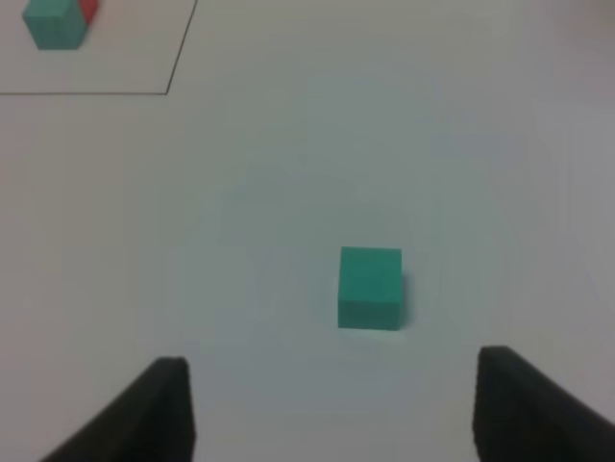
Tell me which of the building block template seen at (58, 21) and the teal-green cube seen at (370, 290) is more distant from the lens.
The building block template.
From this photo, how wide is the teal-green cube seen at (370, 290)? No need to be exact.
About 4 centimeters.
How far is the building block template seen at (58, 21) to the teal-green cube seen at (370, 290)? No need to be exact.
About 41 centimeters.
